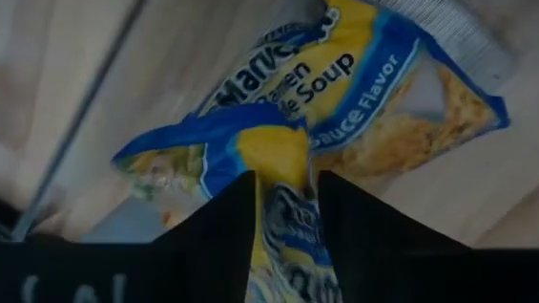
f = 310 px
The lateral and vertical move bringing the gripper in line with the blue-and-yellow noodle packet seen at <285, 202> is 0.3 cm to the left and 0.2 cm down.
